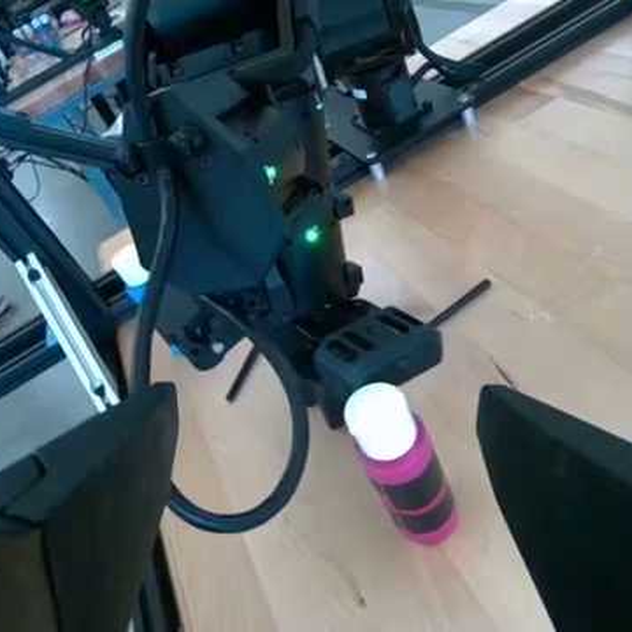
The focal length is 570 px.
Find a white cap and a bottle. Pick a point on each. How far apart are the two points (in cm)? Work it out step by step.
White cap: pixel (378, 413), depth ≈ 23.8 cm
Bottle: pixel (397, 457), depth ≈ 24.6 cm
Gap across the image ≈ 2.2 cm
Depth gap = 24.6 - 23.8 = 0.8 cm
Total distance = √(gap across the image² + depth gap²) = √(2.2² + 0.8²) = 2.3 cm
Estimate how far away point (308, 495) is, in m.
0.342
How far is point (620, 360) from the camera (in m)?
0.320
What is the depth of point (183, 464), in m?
0.399
